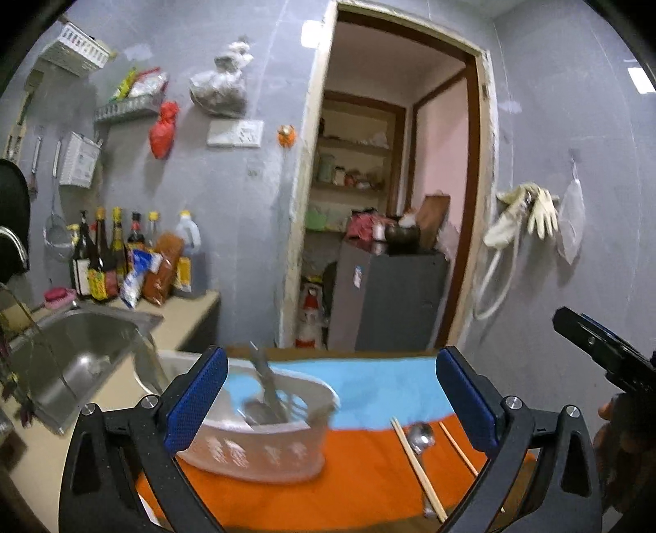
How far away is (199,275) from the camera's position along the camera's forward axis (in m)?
0.66

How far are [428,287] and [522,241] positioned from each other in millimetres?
602

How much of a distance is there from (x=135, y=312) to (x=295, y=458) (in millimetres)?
568

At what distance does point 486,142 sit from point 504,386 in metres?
0.98

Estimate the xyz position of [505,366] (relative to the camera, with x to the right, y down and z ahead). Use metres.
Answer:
(0.697, 0.354, 0.769)

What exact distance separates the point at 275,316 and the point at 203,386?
0.74 m

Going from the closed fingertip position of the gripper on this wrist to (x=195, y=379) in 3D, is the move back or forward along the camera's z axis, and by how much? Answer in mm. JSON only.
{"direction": "back", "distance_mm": 53}

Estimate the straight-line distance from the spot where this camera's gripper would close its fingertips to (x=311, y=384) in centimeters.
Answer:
11.0

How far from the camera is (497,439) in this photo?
0.05 m

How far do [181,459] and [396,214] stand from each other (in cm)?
206.3

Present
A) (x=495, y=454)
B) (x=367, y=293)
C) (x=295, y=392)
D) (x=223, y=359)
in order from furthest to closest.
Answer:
(x=367, y=293)
(x=295, y=392)
(x=223, y=359)
(x=495, y=454)

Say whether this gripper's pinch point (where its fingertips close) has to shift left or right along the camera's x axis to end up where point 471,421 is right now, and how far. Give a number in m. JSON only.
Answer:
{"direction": "right", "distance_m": 0.051}

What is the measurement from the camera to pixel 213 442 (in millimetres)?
166

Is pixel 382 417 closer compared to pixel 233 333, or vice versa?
pixel 382 417

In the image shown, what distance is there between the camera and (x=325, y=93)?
1668 millimetres

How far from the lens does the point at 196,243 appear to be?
63.3 cm

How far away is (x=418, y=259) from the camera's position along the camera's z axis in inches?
48.43

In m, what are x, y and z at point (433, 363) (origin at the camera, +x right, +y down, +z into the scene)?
(0.208, 0.173, 0.451)

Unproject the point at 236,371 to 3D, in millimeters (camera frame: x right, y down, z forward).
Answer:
(-93, 95, 229)

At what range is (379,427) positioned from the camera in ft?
1.02

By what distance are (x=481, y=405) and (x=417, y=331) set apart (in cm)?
137.4

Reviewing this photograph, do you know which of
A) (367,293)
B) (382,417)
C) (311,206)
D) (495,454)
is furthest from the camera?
(311,206)

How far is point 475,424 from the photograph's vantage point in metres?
0.07

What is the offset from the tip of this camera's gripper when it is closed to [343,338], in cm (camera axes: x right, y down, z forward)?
(8.4, 33.2, 133.6)

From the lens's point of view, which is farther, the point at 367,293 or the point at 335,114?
the point at 335,114

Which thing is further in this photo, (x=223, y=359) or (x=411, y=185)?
(x=411, y=185)

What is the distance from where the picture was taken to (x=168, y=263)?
0.58 meters
